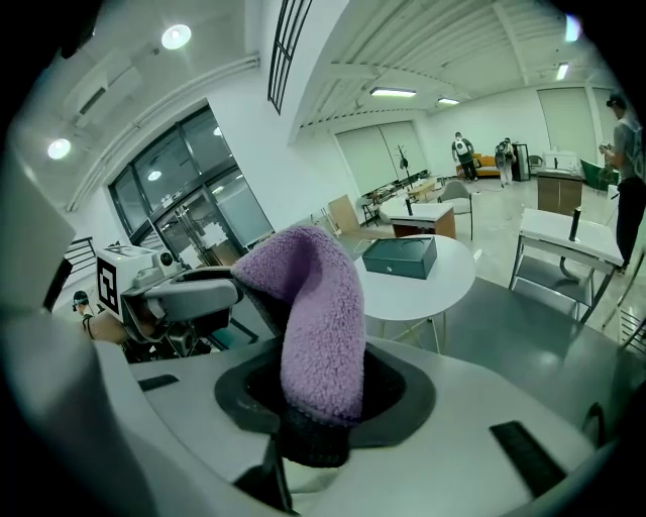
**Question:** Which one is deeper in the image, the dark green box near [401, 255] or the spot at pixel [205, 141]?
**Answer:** The spot at pixel [205, 141].

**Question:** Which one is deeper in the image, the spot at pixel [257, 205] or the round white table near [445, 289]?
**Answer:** The spot at pixel [257, 205].

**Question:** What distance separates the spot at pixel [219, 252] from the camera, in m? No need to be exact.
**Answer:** Around 3.40 m.

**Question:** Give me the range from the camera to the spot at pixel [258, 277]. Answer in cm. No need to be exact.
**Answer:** Around 8 cm.

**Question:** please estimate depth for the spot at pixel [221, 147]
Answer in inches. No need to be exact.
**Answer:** Around 107 in.

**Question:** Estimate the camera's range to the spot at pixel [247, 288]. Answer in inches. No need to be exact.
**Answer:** Around 3 in.

